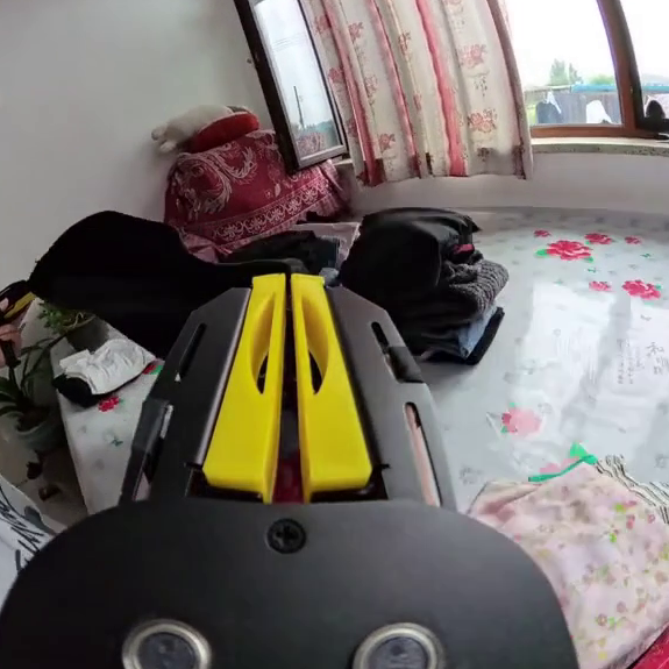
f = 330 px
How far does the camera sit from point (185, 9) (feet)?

4.4

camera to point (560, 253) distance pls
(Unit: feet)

3.9

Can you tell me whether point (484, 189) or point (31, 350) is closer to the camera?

point (31, 350)

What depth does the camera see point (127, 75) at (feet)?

4.1

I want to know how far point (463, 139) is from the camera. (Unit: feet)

4.7

